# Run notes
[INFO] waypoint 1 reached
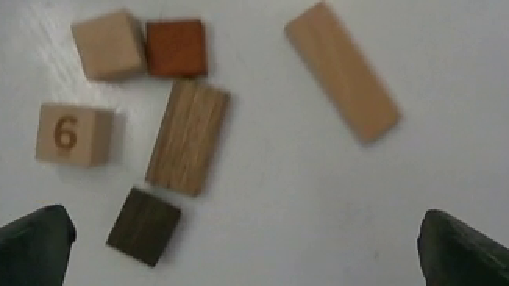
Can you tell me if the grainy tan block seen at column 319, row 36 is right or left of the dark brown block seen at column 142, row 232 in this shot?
right

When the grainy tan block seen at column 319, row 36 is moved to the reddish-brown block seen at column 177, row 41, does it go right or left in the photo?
left

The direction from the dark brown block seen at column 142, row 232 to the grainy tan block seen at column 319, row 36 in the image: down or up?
up

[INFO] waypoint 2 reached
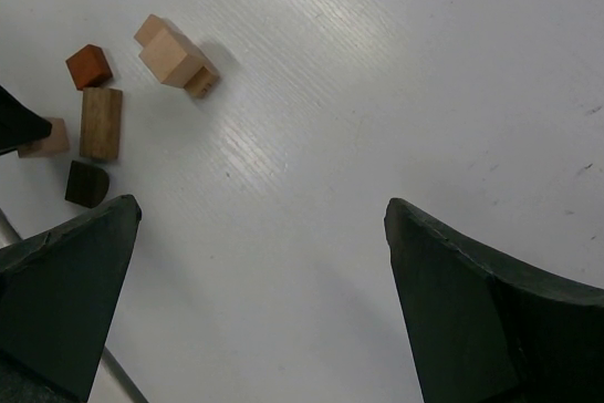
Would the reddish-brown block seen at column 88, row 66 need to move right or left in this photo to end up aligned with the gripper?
right

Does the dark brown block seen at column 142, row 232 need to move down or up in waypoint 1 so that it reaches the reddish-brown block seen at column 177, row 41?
up

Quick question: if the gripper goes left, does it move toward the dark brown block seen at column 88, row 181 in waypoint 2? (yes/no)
Yes

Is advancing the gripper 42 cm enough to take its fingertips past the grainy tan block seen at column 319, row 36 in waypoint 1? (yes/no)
Yes

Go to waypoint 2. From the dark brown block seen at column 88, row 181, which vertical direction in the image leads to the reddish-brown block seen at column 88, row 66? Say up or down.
up

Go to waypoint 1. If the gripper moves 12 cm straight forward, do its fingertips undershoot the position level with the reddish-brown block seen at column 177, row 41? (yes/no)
Yes

